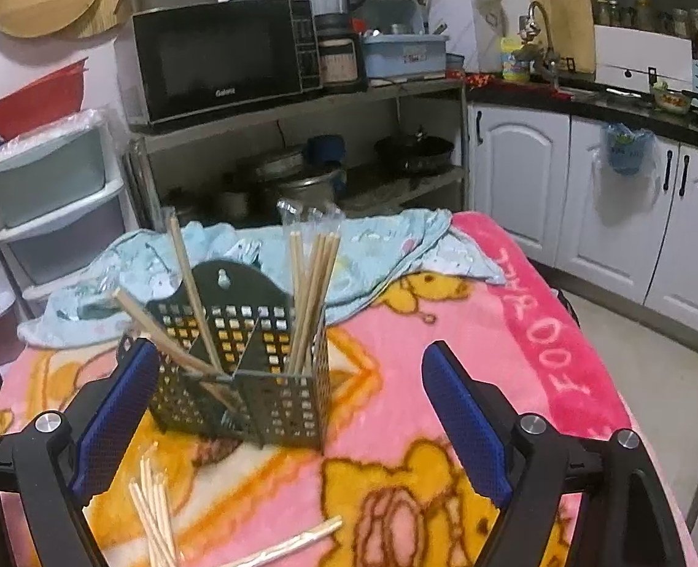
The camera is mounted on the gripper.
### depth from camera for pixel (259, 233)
72.8 centimeters.

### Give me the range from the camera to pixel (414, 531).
It's roughly 25.3 centimeters from the lens.

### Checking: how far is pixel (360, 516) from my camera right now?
Roughly 26.8 centimeters.

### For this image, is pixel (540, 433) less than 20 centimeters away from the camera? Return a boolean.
true

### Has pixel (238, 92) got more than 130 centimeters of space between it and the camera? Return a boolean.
false

